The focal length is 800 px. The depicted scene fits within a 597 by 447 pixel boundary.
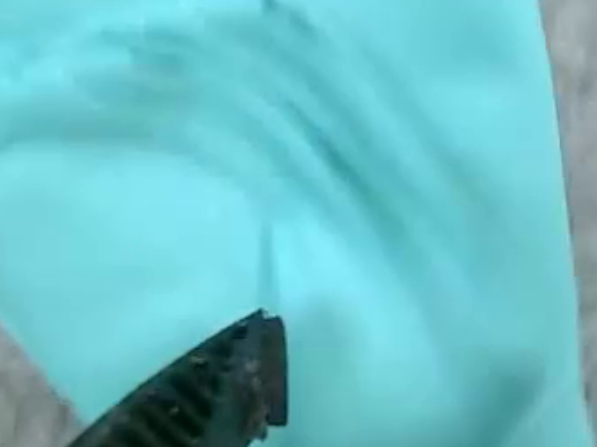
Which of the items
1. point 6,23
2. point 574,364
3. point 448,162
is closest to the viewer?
point 6,23

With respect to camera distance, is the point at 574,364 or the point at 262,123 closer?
the point at 262,123

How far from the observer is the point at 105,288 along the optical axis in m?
0.17

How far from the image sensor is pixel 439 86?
0.16 m

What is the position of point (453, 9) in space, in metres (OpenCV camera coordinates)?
(0.029, -0.041, 0.154)

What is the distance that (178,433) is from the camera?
0.10 metres

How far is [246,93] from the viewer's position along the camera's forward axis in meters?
0.16

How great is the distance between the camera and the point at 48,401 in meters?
0.18

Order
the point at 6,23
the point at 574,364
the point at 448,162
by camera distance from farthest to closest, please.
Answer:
the point at 574,364
the point at 448,162
the point at 6,23

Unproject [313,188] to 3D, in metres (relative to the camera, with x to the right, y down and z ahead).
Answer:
(0.003, -0.007, 0.166)

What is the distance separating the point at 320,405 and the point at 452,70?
81mm

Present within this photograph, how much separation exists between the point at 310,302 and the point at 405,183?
0.03 metres

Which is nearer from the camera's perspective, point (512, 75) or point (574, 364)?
point (512, 75)

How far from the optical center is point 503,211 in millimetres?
171

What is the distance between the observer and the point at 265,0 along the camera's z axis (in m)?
0.15

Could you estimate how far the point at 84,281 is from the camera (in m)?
0.17

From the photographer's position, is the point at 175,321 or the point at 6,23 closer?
the point at 6,23

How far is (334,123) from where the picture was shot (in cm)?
16.1

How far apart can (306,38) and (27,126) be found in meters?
0.06

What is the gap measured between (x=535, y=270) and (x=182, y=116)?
84 mm

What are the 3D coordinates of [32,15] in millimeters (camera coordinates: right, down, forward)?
(-47, -37, 145)

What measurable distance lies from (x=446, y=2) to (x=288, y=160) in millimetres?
43
